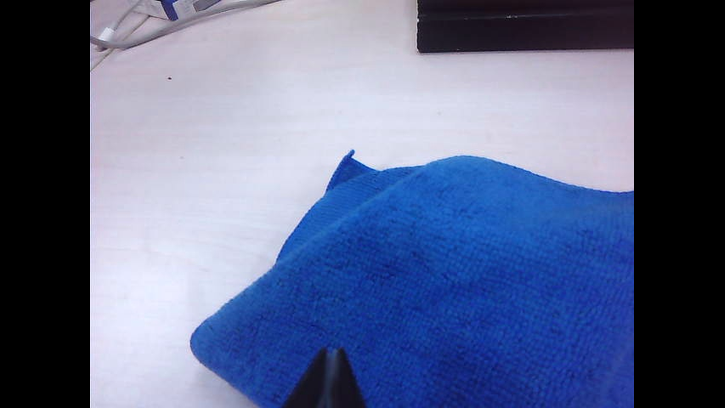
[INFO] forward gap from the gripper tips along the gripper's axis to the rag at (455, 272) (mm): 35
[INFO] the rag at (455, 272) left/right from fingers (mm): right: 38
